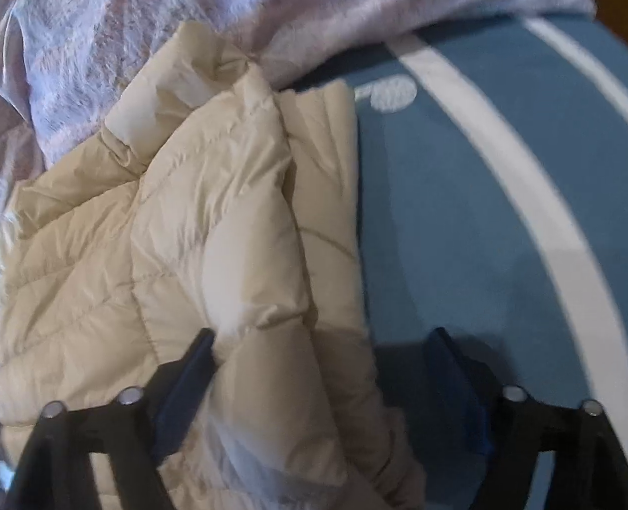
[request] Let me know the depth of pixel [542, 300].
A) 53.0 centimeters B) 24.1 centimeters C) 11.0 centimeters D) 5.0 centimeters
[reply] C)
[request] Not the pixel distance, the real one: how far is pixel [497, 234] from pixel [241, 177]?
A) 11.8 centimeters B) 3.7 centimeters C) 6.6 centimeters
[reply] A)
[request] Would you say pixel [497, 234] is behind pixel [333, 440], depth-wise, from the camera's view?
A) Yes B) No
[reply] A)
